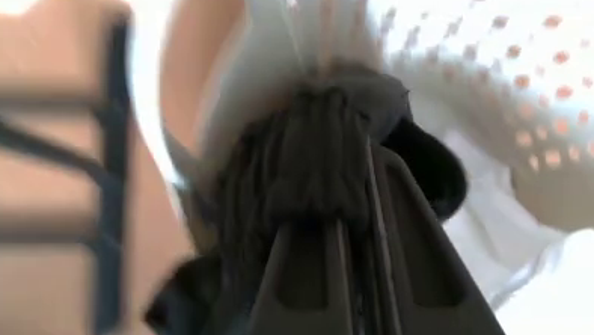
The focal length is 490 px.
How far does pixel <133, 215> lie from the point of view of this shot?
63.6 centimetres.

Determine the distance from pixel <29, 71> to pixel <130, 169>.
19.1 centimetres.

What's the camera depth reading for pixel <546, 311>?
30.2 centimetres.

Of the two, pixel <130, 169> and pixel <437, 36>, which is closest to the camera?
Pixel <437, 36>.

What's the distance from my viewpoint to pixel <336, 14>?
43.7 centimetres.

Estimate depth: pixel <516, 204>.
55.6 centimetres.

Looking at this photo, what's the depth of pixel <29, 71>?
66.1 centimetres.

